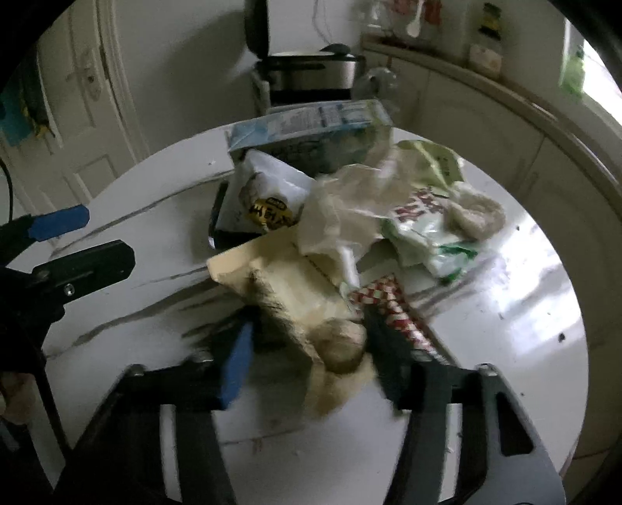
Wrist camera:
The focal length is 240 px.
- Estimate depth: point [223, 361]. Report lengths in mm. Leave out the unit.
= 71
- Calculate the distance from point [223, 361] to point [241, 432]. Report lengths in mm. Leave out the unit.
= 60
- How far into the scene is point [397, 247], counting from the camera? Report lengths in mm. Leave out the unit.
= 144
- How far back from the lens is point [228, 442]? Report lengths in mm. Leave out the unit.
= 89
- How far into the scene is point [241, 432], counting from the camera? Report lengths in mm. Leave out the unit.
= 93
